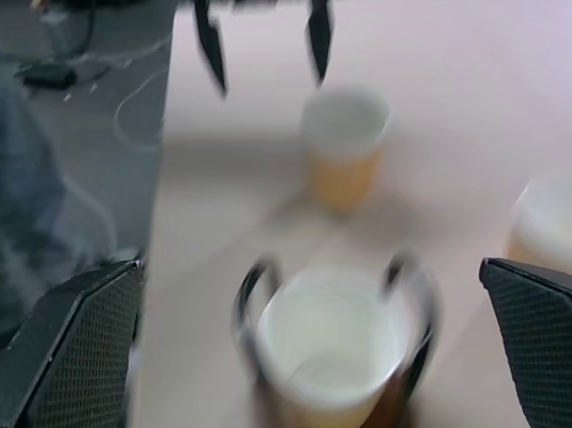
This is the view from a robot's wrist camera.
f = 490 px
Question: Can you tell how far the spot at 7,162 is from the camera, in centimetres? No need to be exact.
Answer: 88 centimetres

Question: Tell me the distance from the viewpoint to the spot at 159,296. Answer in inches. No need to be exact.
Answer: 15 inches

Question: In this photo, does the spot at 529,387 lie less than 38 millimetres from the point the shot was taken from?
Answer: No

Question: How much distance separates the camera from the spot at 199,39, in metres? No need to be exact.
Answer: 0.34 metres

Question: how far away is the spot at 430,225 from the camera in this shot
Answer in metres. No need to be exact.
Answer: 0.40 metres

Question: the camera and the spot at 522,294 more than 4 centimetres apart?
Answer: Yes

